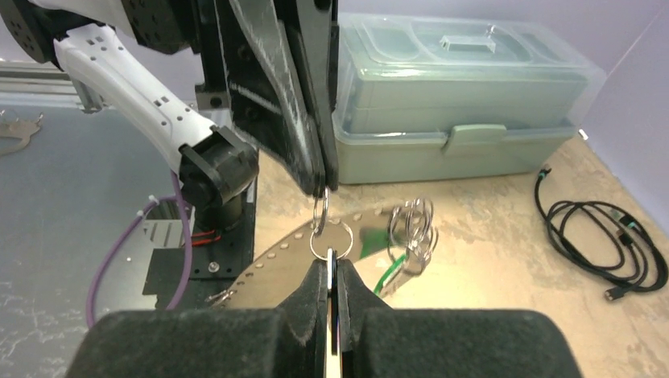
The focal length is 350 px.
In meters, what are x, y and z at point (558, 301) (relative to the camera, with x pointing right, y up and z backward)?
(0.318, -0.160, -0.487)

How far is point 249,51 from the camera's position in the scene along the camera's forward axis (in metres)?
0.17

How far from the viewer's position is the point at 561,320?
0.47m

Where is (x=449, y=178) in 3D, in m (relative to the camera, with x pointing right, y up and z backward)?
(0.205, 0.019, -0.619)

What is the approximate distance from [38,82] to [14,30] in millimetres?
348

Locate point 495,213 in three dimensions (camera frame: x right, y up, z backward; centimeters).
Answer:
(27.3, -4.2, -58.7)

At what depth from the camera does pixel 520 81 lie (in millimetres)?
497

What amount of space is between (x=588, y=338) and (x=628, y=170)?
0.43 meters

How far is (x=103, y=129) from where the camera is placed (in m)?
0.60

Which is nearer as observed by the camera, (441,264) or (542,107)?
(441,264)

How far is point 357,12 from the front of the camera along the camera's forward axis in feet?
1.95

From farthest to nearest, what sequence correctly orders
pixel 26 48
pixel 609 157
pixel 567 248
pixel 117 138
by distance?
pixel 609 157, pixel 117 138, pixel 567 248, pixel 26 48

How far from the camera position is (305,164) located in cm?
13.6

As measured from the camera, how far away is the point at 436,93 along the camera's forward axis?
481 mm

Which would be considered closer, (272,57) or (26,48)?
(272,57)

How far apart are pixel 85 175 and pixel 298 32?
53.2 centimetres

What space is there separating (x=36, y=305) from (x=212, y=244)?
0.660ft

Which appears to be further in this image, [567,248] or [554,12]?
[554,12]

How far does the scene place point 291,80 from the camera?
13.9cm

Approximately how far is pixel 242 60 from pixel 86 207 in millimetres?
455

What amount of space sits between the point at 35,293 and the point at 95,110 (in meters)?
0.35

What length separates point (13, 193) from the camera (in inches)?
19.55

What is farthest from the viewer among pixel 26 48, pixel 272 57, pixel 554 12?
pixel 554 12
